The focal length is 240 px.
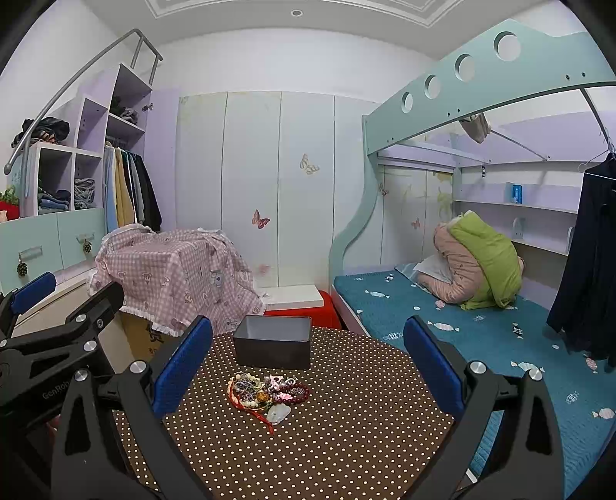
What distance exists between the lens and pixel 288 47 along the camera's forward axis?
139.3 centimetres

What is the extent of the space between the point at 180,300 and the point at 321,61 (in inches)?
76.04

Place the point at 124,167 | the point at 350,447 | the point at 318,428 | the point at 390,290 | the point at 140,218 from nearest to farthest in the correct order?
1. the point at 350,447
2. the point at 318,428
3. the point at 124,167
4. the point at 140,218
5. the point at 390,290

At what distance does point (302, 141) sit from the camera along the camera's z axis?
1.568 metres

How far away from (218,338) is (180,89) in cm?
182.8

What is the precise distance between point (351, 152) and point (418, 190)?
64.0 centimetres

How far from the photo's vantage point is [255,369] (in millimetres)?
409

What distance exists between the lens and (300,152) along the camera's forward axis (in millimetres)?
1582

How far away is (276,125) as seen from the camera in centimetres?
151.7

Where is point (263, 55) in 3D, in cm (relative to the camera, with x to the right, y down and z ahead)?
(-34.4, -153.7, 137.8)

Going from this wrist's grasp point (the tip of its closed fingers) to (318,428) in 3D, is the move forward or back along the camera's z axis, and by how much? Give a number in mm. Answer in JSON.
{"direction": "forward", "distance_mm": 140}

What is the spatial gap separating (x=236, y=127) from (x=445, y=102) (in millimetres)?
1336

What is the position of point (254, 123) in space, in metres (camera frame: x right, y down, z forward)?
(-0.376, -0.899, 1.487)

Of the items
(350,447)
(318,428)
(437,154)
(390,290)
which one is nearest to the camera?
(350,447)

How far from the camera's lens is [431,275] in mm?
1411

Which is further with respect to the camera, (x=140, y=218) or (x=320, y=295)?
(x=320, y=295)

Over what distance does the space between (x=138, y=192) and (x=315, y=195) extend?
1205 mm

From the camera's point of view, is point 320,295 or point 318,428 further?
point 320,295

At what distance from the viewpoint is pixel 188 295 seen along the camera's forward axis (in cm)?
88.1

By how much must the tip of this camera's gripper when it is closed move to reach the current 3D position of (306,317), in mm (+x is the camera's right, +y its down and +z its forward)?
(-3, 104, 353)

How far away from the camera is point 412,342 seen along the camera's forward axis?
101 mm

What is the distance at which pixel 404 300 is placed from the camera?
132.7 cm

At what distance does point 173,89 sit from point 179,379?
6.424 feet

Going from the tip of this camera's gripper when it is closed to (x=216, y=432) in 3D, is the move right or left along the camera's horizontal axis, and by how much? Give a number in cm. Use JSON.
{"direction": "left", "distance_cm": 13.2}

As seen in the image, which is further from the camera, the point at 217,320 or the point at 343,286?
the point at 343,286

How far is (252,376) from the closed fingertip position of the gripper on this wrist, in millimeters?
310

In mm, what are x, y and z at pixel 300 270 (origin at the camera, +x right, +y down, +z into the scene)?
(-50, 148, 1753)
